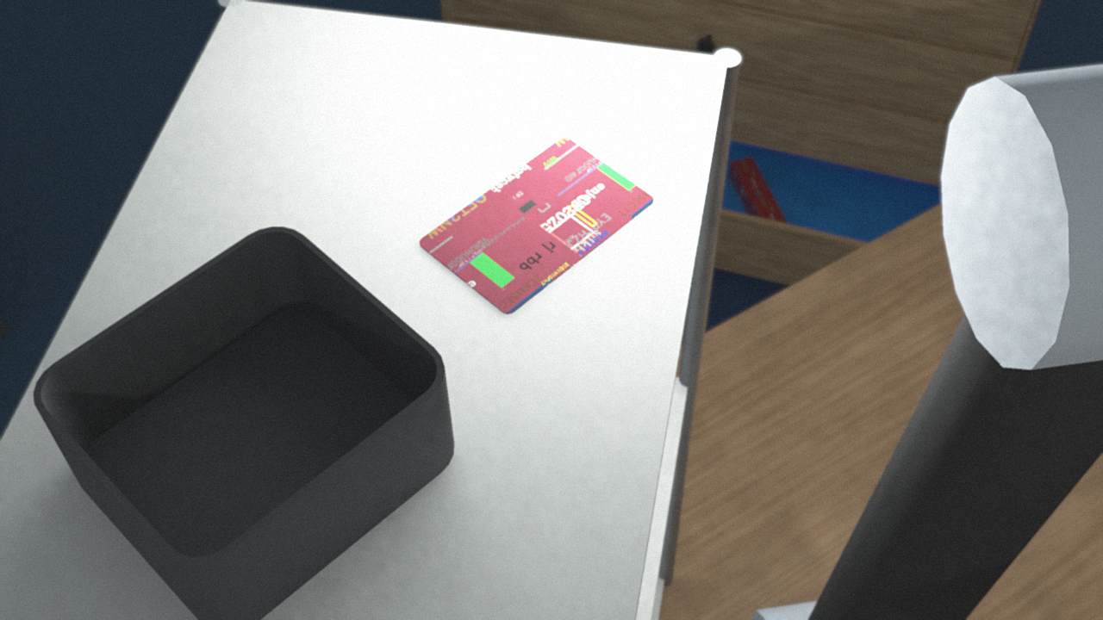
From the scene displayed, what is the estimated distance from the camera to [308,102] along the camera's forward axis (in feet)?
1.959

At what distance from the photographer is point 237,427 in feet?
1.602

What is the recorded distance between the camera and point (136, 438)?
48.6cm

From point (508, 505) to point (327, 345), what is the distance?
98mm

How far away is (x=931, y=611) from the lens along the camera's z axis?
64.2 centimetres

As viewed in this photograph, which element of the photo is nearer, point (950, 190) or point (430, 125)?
point (950, 190)

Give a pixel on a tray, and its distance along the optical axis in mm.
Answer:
(251, 422), 490 mm

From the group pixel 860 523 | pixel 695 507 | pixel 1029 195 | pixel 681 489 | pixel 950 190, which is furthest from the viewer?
pixel 695 507

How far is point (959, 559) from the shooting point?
58.4cm

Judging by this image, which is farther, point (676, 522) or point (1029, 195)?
point (676, 522)

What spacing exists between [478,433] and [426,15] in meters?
2.361

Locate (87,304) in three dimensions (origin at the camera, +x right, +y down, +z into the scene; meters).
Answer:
(-0.183, -0.002, 0.528)

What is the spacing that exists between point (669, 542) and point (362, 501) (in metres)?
0.547

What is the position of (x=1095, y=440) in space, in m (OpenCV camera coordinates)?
(0.197, 0.047, 0.487)

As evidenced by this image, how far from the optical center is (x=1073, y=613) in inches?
39.47

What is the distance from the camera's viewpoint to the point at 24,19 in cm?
275.6

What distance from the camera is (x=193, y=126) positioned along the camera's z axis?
0.589m

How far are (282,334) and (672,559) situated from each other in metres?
0.539
